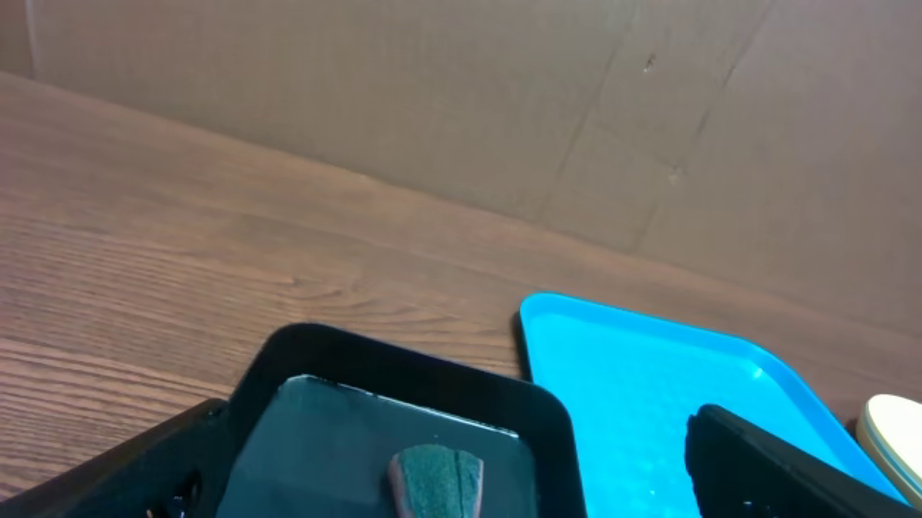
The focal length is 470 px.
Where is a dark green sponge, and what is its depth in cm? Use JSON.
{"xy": [435, 482], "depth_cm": 24.0}
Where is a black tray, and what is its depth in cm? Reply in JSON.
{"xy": [290, 361], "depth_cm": 28.6}
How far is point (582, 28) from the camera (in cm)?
52.7
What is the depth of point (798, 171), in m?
0.61
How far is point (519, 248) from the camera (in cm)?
56.4
